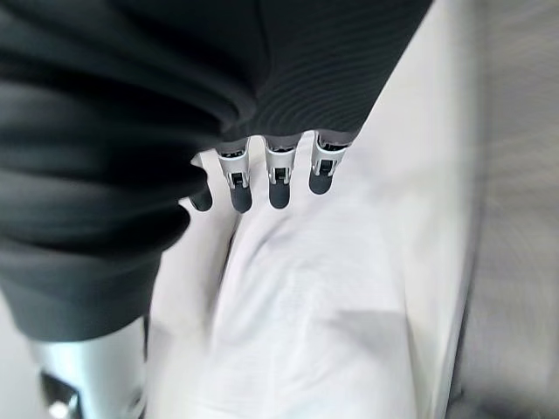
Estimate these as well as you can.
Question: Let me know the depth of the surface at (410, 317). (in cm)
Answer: It's about 28.2 centimeters away.

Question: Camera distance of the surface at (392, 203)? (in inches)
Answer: Maybe 12.6 inches.

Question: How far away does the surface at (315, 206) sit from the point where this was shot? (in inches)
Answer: I'd estimate 14.6 inches.

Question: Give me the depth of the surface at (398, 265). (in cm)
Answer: Roughly 29.7 centimeters.

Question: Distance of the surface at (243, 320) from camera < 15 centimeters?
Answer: No

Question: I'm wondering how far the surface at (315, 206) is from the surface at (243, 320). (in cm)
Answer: ~17.8 centimeters

